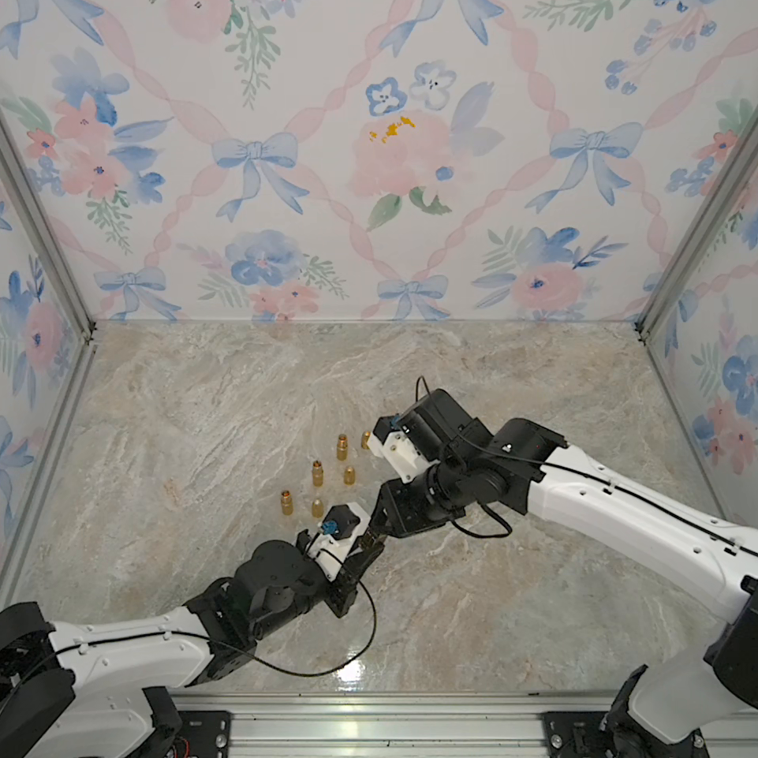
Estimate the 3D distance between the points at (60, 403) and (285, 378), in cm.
44.9
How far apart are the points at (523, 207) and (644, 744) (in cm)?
82.9
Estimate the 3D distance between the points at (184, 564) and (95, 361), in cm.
49.8
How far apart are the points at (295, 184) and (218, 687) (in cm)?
79.9
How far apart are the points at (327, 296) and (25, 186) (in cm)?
57.8
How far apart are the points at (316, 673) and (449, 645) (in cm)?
31.8
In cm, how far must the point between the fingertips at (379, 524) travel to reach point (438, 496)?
14.7
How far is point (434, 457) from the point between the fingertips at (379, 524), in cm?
18.4
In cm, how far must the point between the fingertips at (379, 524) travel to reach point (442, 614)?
20.2
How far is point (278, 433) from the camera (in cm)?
106.7
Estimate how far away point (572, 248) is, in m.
1.13
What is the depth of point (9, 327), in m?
1.00
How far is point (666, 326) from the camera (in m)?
1.22
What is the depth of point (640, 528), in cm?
48.4
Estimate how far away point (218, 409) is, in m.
1.10
